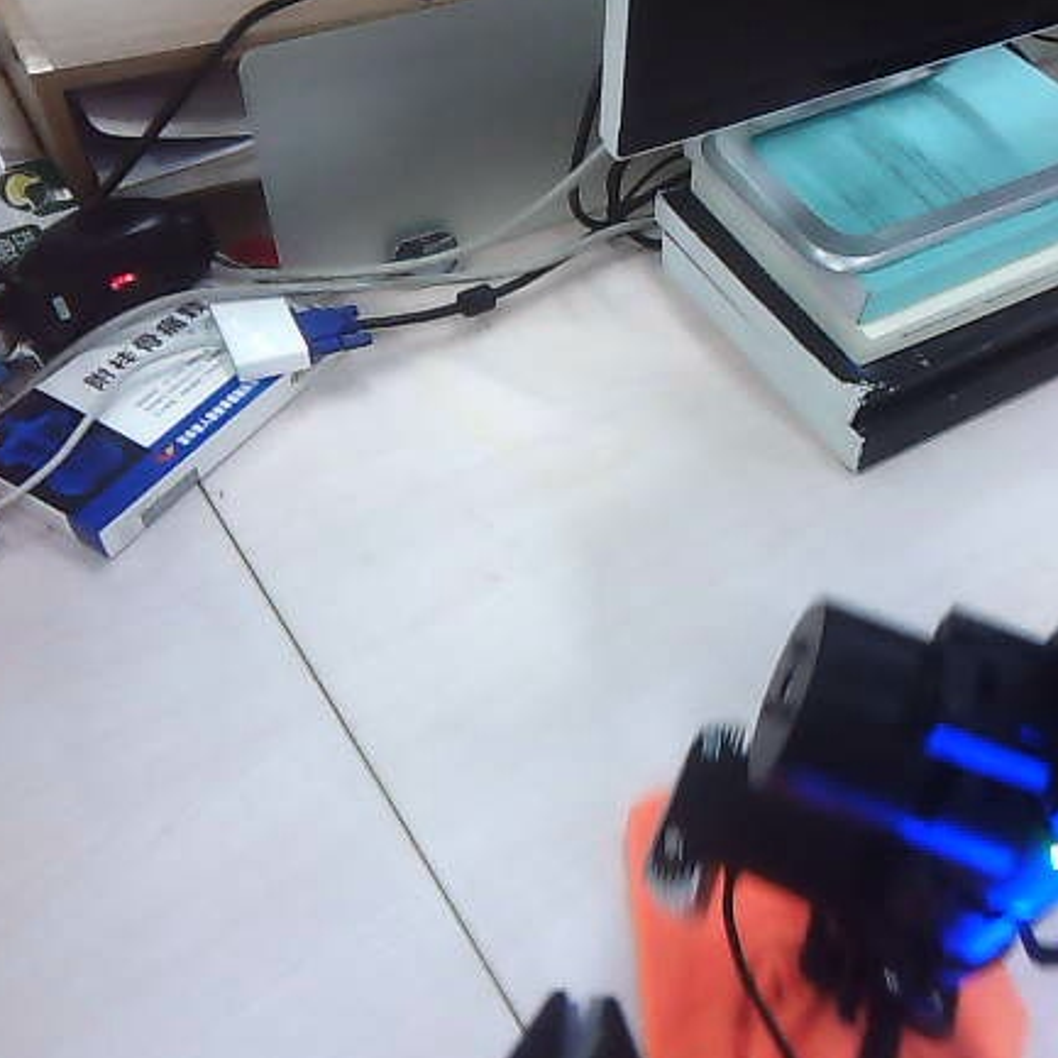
Judging from the image, the black mouse at 128,250 is about 11 cm long.
